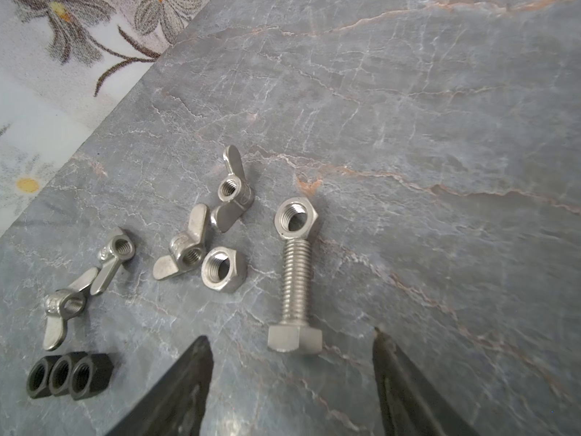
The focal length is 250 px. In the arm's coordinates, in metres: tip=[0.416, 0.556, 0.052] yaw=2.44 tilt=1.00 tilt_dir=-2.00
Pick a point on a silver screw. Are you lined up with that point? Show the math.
Silver screw: at (295, 279)
Where the gripper would land if it went straight down: (297, 349)
Error right in the image: about -0.002 m
Error up in the image: about 0.029 m
Image right, in the arm's axes = (cos(yaw), sin(yaw)) = (cos(2.44), sin(2.44)) = (-0.764, 0.645)
Image up, in the arm's axes = (-sin(yaw), cos(yaw)) = (-0.645, -0.764)
Move = error right * image right + error up * image up = -0.002 * (-0.764, 0.645) + 0.029 * (-0.645, -0.764) = (-0.017, -0.023) m
Goal = tip + move = (0.416, 0.556) + (-0.017, -0.023) = (0.399, 0.533) m
Length of the move = sqrt((-0.017)^2 + (-0.023)^2) = 0.029 m
Lined up (within 0.02 m)? 0.029 >= 0.02, so no
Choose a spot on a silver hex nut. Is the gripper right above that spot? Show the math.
Silver hex nut: at (296, 219)
Where the gripper would land if it went straight down: (297, 349)
Error right in the image: about -0.004 m
Error up in the image: about 0.063 m
Image right, in the arm's axes = (cos(yaw), sin(yaw)) = (cos(2.44), sin(2.44)) = (-0.764, 0.645)
Image up, in the arm's axes = (-sin(yaw), cos(yaw)) = (-0.645, -0.764)
Move = error right * image right + error up * image up = -0.004 * (-0.764, 0.645) + 0.063 * (-0.645, -0.764) = (-0.038, -0.051) m
Goal = tip + move = (0.416, 0.556) + (-0.038, -0.051) = (0.378, 0.505) m
Length of the move = sqrt((-0.038)^2 + (-0.051)^2) = 0.064 m
Lined up (within 0.02 m)? 0.064 >= 0.02, so no
